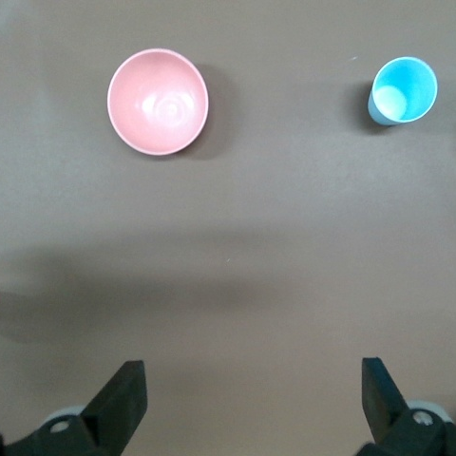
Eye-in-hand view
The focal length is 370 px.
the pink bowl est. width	5 inches
